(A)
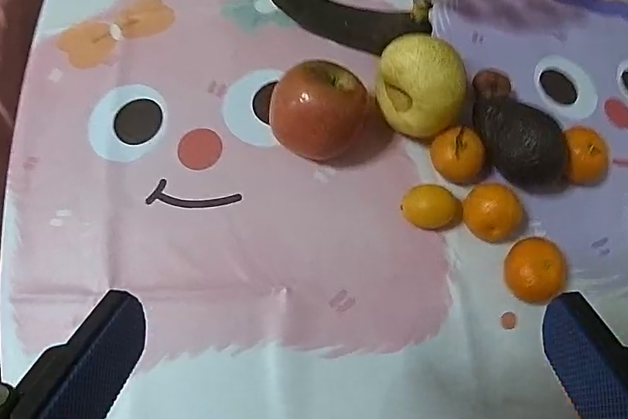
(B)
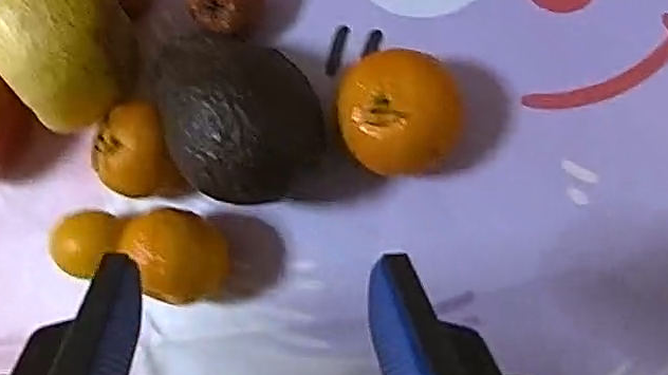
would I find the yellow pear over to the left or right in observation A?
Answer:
right
